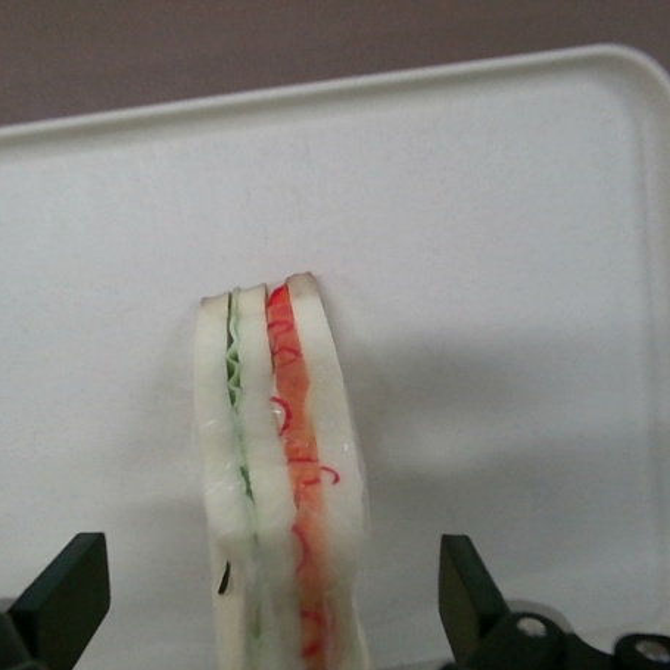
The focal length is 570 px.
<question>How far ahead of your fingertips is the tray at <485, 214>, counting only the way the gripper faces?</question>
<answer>0.079 m</answer>
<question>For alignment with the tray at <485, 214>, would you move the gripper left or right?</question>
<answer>right</answer>
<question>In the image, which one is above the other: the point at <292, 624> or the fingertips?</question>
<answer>the fingertips</answer>
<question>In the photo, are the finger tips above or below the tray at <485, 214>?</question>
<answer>below</answer>
